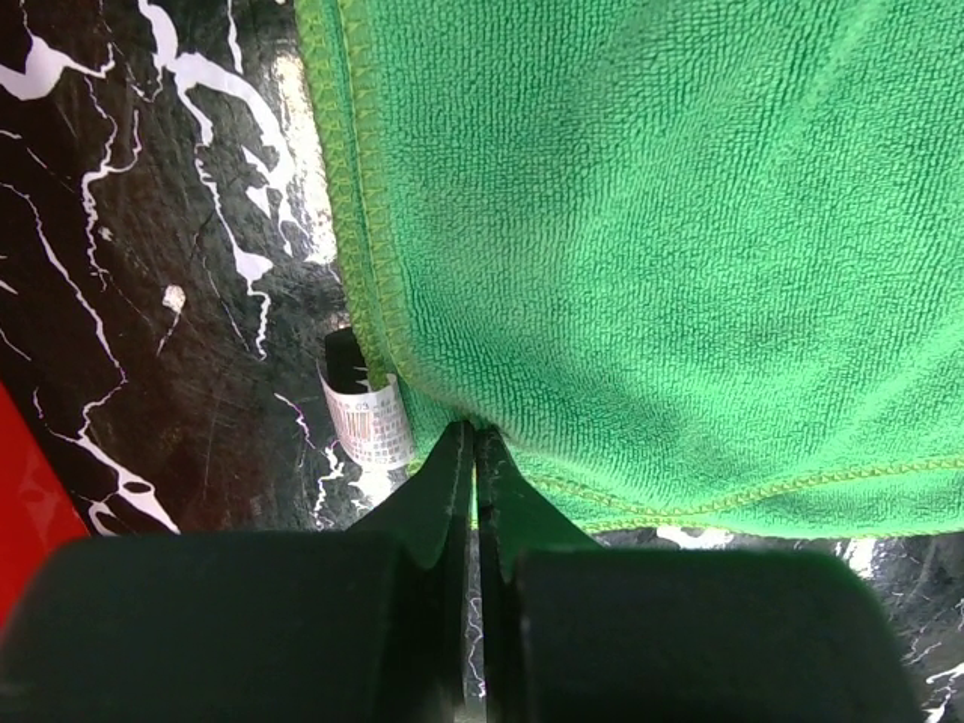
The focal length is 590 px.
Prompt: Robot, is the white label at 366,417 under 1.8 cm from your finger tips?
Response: nope

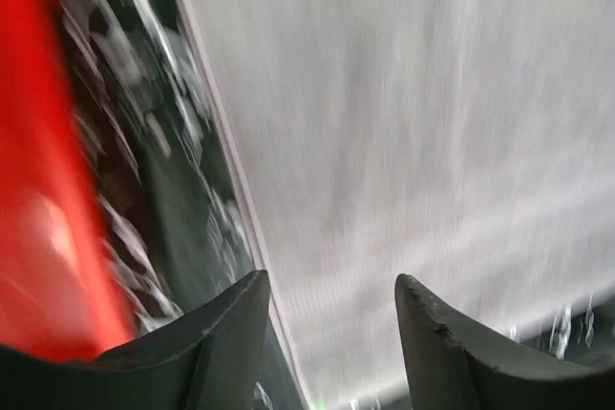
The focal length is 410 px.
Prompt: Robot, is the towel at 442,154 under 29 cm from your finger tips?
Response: yep

